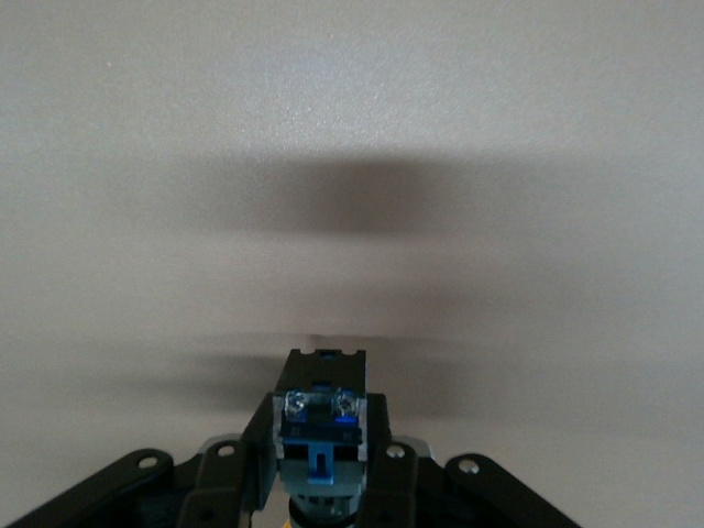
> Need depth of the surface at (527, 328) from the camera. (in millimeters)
180 mm
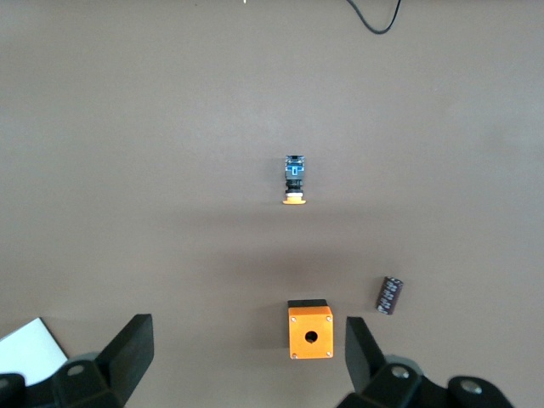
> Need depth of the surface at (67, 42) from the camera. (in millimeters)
545 mm
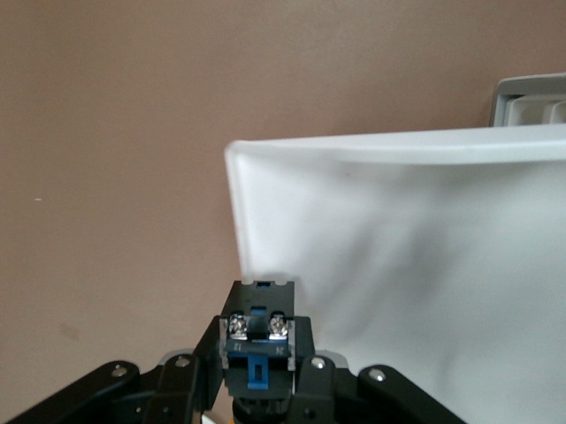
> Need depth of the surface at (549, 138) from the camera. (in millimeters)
119 mm
